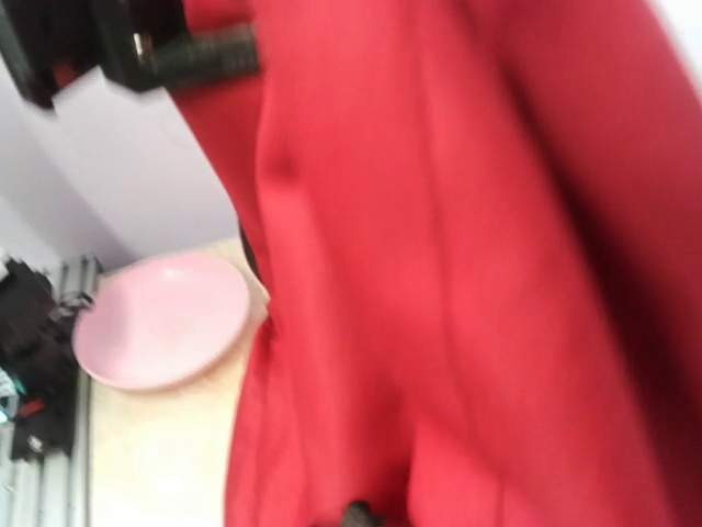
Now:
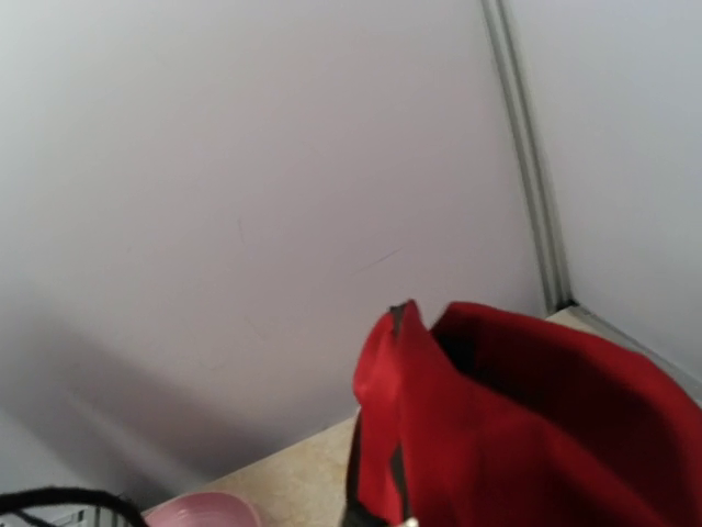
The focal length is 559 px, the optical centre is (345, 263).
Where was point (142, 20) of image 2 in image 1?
out of view
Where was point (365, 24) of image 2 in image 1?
out of view
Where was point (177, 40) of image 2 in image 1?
out of view
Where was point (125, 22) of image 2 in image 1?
out of view
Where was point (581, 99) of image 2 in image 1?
out of view
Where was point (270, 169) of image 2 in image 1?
out of view
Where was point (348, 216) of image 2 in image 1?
out of view
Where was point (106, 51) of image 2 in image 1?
out of view
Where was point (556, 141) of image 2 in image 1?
out of view
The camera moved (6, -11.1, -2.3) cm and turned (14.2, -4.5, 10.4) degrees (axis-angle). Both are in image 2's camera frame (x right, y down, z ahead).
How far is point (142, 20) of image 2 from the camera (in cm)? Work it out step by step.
Same point in image 1: out of view, so can't triangulate
Depth ≈ 57.0 cm
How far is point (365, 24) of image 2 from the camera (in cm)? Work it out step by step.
Same point in image 1: out of view, so can't triangulate
Depth ≈ 64.7 cm
